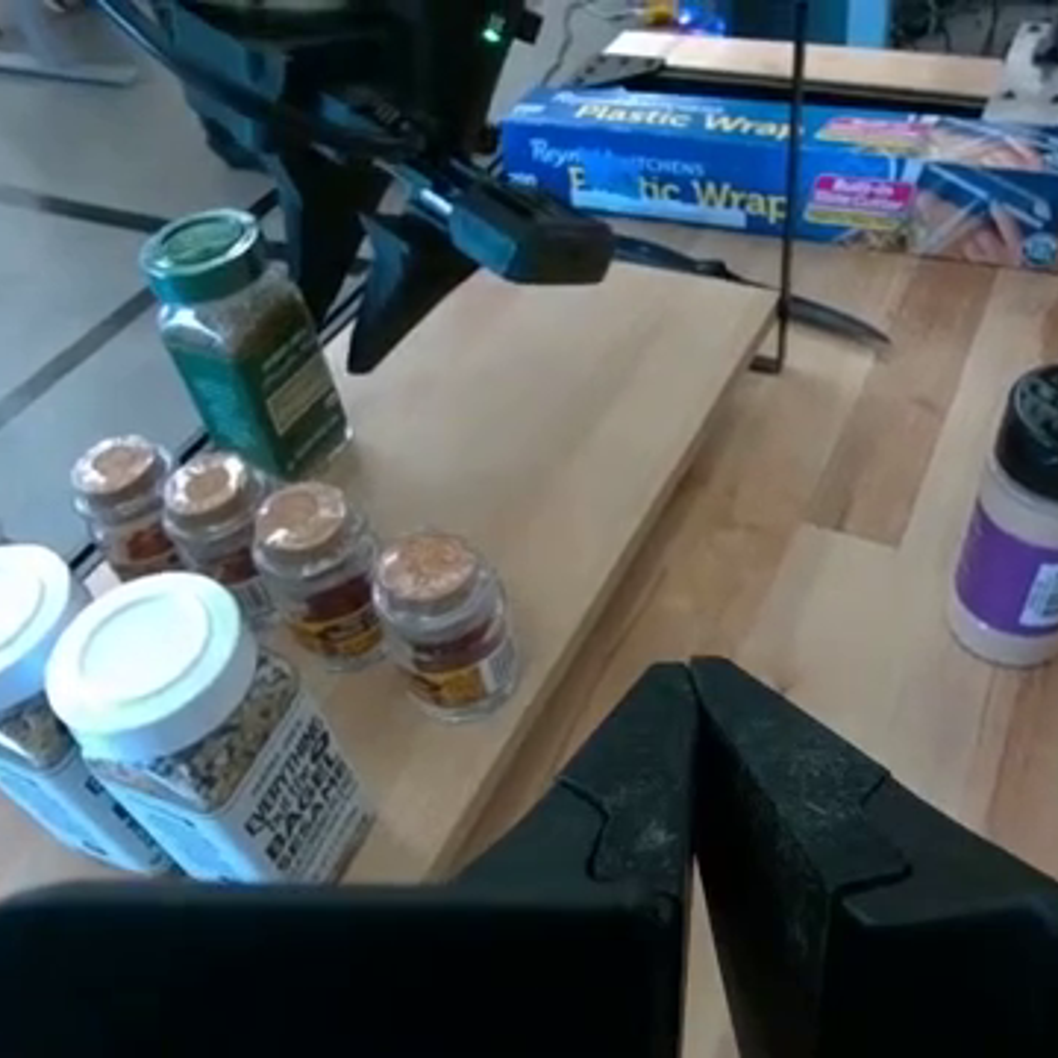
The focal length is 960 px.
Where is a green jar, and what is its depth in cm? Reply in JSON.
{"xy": [251, 336], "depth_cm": 34.9}
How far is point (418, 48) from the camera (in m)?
0.30
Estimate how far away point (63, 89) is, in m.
3.21
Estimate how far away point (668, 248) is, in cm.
58.3
